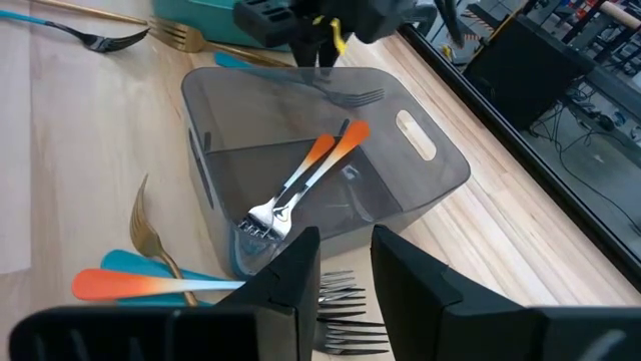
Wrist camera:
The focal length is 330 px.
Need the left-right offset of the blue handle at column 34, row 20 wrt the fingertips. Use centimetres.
28.0 centimetres left or so.
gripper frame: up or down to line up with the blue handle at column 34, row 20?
It's up.
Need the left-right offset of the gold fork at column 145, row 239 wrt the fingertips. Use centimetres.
12.6 centimetres left or so.
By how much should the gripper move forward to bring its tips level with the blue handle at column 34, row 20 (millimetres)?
Something like 245 millimetres.
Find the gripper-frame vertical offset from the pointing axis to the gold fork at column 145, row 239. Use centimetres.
It's 5.6 centimetres down.
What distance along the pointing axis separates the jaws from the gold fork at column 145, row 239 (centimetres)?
Around 9.4 centimetres forward.
